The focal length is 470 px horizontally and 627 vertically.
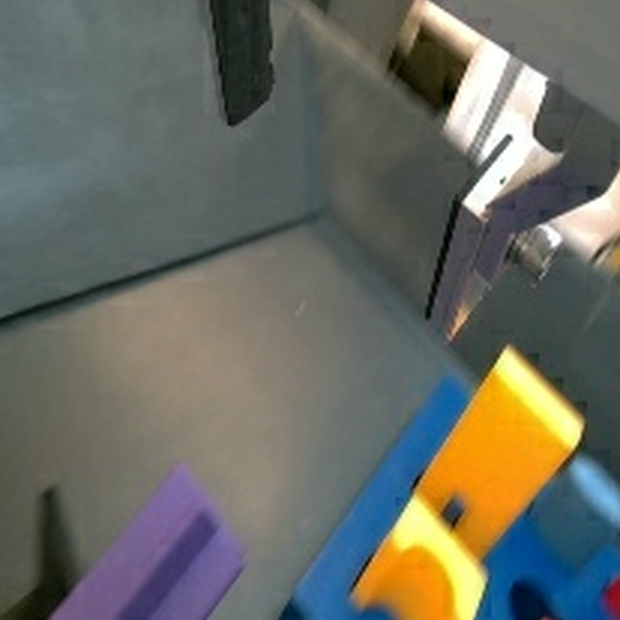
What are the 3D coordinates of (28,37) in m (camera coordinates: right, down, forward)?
(-0.219, -0.159, 0.355)

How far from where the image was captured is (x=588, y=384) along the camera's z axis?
46.5cm

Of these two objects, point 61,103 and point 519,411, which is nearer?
point 519,411

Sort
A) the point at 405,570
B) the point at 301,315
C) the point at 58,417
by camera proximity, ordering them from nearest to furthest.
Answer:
the point at 405,570 → the point at 58,417 → the point at 301,315

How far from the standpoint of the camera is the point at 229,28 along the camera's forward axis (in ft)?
0.463

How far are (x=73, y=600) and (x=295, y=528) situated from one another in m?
0.176

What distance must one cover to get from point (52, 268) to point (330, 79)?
37.6cm

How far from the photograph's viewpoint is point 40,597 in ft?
0.789

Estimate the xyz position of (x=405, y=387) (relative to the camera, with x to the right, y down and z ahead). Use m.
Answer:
(0.097, 0.059, 0.475)

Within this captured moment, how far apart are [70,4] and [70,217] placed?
0.443 ft

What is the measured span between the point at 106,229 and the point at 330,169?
0.298m

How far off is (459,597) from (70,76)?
39.5 centimetres

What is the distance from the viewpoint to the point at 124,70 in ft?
1.350

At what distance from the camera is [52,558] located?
21.5 cm

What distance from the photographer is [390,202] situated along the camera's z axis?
1.835ft

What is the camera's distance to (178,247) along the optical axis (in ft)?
1.456

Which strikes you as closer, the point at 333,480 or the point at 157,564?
the point at 157,564

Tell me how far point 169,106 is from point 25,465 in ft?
0.888

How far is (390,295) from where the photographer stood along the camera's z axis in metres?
0.562

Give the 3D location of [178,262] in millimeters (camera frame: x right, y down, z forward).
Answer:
(-125, -35, 446)

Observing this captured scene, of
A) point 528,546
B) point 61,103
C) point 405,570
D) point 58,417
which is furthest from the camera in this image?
point 61,103

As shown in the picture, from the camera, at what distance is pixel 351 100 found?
1.885 feet

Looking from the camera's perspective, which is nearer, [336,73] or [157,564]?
[157,564]
